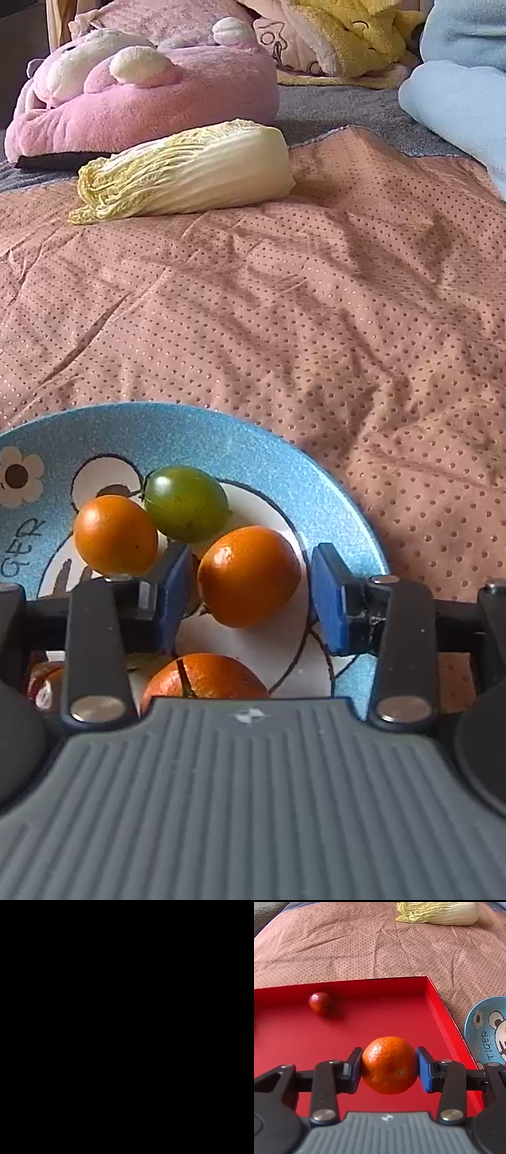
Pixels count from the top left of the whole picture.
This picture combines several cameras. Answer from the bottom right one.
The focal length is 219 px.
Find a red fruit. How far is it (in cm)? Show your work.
Pixel: (320, 1002)
Opposite edges: (316, 1014), (322, 992)
Apparent size = √((322 − 316)² + (1014 − 992)²) = 23 px
Real size ≈ 3.0 cm
Distance from the camera = focal length × real size / apparent size = 219 × 3.0 / 23 = 28.6 cm
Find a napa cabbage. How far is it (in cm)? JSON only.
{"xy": [438, 909], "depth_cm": 48.2}
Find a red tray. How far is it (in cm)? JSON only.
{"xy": [267, 1041], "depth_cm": 24.8}
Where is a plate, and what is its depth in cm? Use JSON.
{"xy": [482, 1020], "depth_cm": 30.3}
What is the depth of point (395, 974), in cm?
36.8
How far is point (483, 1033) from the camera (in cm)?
29.4
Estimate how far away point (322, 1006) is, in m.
0.28
